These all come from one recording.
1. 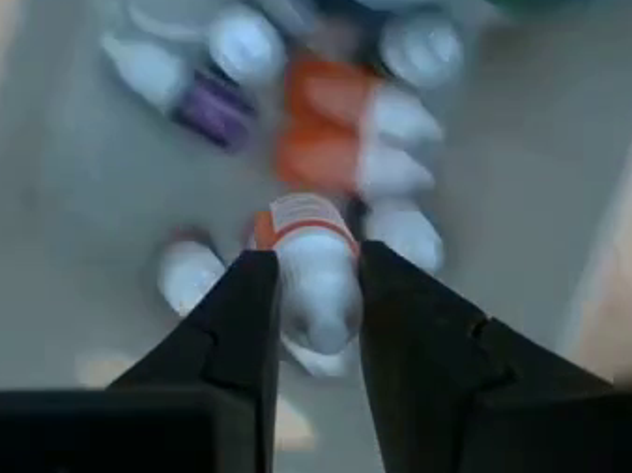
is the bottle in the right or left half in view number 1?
left
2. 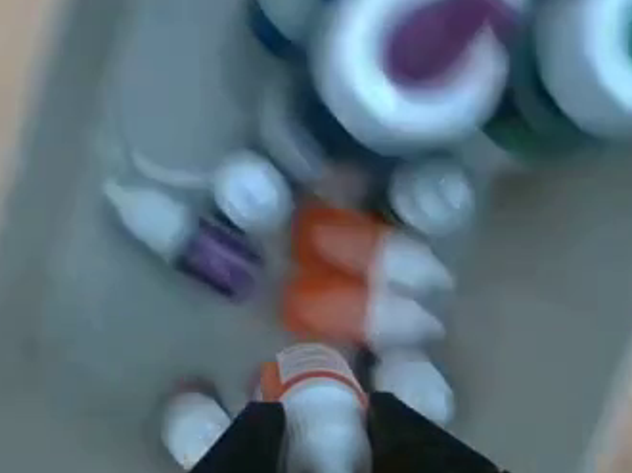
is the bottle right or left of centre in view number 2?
left
